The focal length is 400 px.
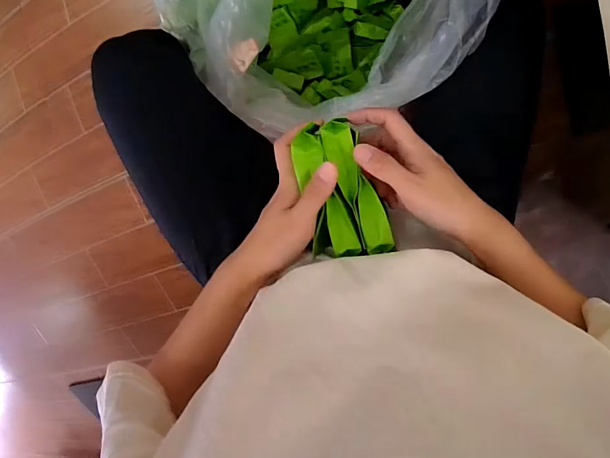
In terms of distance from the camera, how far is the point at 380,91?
457mm

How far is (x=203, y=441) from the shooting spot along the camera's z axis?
0.719 ft

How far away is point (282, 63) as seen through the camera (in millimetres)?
638

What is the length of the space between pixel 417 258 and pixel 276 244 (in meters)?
0.112

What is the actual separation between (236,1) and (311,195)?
292 mm

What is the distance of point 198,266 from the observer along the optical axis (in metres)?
0.465

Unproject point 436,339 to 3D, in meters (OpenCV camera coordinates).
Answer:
(0.083, 0.073, 0.247)

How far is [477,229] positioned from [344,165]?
0.391ft

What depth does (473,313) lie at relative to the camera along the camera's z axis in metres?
0.256

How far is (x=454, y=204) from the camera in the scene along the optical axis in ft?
0.969

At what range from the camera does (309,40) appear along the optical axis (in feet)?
2.012

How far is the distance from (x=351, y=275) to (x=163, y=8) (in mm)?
475

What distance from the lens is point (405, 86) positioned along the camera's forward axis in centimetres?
44.9

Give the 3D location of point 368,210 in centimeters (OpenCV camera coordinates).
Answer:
(5.2, -1.5, 33.0)

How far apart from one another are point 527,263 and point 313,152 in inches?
7.79

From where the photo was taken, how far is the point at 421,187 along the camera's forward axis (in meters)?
0.299

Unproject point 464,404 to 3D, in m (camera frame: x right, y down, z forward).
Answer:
(0.085, 0.101, 0.200)
